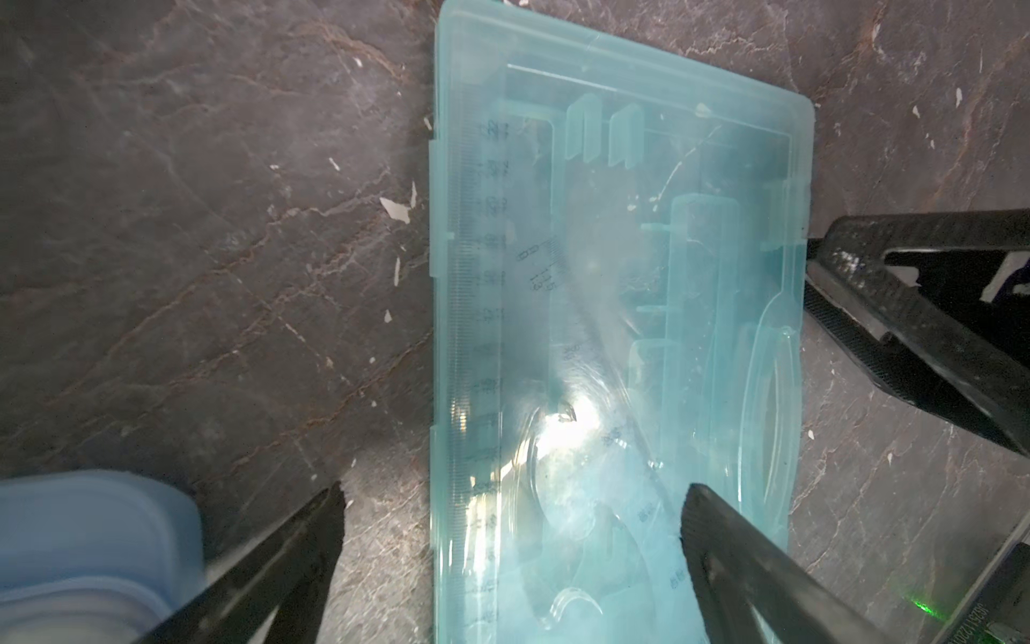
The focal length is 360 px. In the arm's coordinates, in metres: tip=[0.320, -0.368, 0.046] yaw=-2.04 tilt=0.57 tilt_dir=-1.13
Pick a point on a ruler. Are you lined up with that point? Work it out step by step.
Ruler: pixel (490, 267)
Going straight down, the gripper lands at: (484, 466)
Offset right in the picture ≈ 0.002 m
Offset up in the picture ≈ 0.063 m
Picture right, in the arm's axes = (cos(yaw), sin(yaw)) = (cos(-2.04), sin(-2.04)) = (-0.452, -0.892)
Picture up, in the arm's axes = (-sin(yaw), cos(yaw)) = (0.892, -0.452)
Move = offset right · picture right + offset up · picture up = 0.002 · (-0.452, -0.892) + 0.063 · (0.892, -0.452) = (0.055, -0.030) m
New position = tip + move = (0.320, -0.368) + (0.055, -0.030) = (0.375, -0.398) m
Length of the move = √(0.055² + (-0.030)²) = 0.063 m
Lined up (within 0.02 m)? 0.063 ≥ 0.02, so no
